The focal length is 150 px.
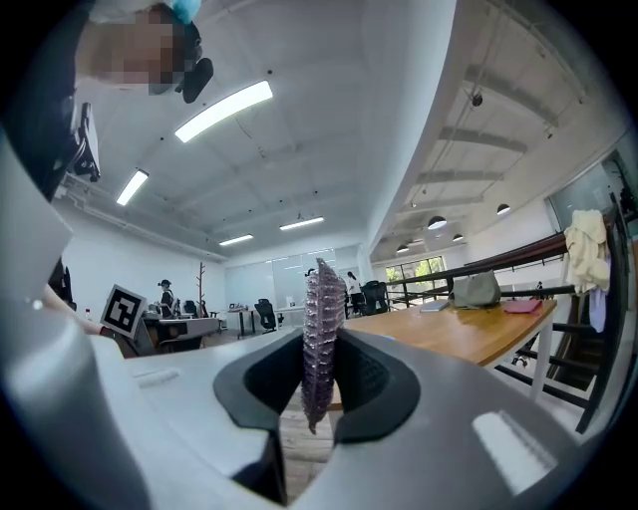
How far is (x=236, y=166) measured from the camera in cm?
271.1

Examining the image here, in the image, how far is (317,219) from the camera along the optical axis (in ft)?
12.043

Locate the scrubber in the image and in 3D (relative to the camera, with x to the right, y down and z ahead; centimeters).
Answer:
(322, 335), at (0.2, 5.0, 8.7)

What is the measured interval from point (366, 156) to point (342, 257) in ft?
9.979

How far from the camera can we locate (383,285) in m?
2.915

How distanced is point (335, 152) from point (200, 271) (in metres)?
3.406

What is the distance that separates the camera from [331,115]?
6.559 feet

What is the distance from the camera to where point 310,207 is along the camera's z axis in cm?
444.9

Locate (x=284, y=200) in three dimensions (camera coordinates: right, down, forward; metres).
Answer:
(-0.977, -1.544, 4.100)

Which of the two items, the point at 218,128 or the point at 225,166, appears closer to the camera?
the point at 218,128

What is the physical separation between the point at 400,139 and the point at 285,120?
1889 mm

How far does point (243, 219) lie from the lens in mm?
4370

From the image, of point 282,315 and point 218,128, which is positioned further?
point 282,315

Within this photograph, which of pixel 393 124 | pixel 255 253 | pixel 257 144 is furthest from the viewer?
pixel 255 253

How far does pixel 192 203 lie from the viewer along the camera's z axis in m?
3.272

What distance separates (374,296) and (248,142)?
3.830m

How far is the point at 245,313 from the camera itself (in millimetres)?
4320

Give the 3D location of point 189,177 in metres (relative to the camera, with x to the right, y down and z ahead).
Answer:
(-2.889, -1.727, 2.539)
